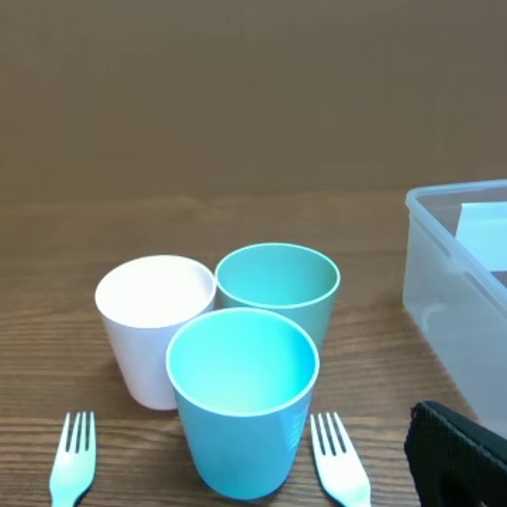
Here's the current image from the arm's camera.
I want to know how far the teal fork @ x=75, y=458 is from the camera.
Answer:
Along the camera's viewing axis, the teal fork @ x=75, y=458 is 27.4 cm out.
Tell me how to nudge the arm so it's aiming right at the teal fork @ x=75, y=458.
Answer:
The lateral and vertical move bringing the gripper in line with the teal fork @ x=75, y=458 is 6.7 cm to the left and 15.8 cm down.
